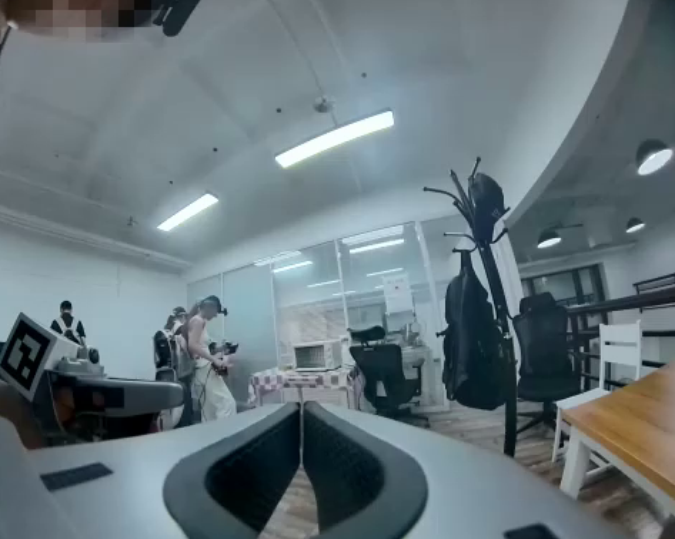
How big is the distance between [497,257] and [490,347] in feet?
7.60

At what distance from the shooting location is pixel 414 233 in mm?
2815

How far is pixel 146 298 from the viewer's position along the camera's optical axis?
10.024 feet

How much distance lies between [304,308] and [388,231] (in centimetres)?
155.8

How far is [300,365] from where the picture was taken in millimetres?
1911

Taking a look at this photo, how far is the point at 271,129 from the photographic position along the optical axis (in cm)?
256.3

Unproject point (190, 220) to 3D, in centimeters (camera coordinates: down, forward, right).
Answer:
(-101.4, 353.9, -274.2)

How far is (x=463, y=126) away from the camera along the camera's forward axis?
7.835 ft

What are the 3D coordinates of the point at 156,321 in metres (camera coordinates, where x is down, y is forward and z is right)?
(0.892, 3.090, -3.339)

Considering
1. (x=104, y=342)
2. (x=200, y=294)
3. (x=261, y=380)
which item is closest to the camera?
(x=261, y=380)

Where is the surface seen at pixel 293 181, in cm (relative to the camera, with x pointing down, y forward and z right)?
(-134.5, 317.2, -64.2)

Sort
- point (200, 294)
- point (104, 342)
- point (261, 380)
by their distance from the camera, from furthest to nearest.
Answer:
point (200, 294), point (104, 342), point (261, 380)

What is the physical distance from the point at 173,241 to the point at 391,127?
4.56 m

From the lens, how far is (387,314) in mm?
2650

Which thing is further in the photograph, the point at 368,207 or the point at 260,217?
the point at 260,217

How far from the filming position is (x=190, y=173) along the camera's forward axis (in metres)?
2.86

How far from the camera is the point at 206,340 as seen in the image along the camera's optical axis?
1.83 meters

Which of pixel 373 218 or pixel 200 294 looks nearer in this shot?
pixel 373 218

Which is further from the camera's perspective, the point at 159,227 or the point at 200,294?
the point at 200,294

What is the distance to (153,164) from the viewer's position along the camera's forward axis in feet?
8.14

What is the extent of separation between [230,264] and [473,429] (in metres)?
4.13

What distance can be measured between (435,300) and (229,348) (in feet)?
7.95

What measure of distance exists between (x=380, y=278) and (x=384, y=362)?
1199 millimetres
